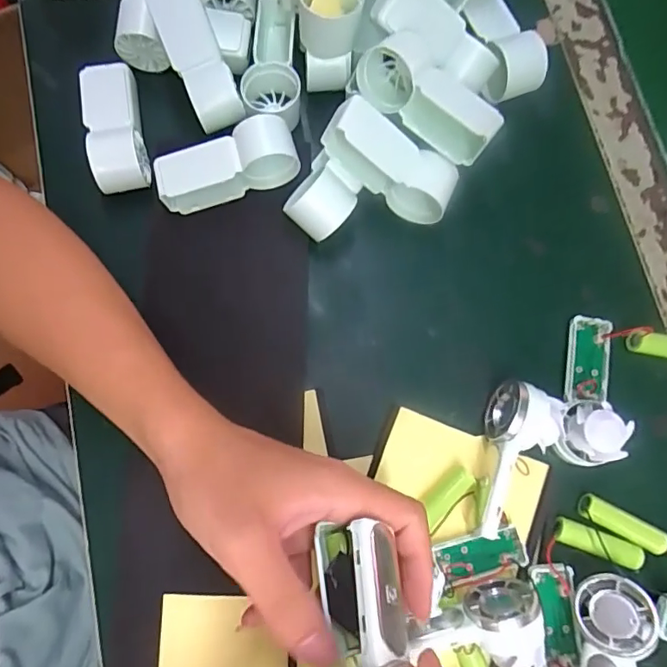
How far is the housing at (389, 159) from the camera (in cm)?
32.7
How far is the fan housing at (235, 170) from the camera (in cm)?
34.4
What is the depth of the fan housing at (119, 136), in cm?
35.9
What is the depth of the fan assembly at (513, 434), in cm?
30.5
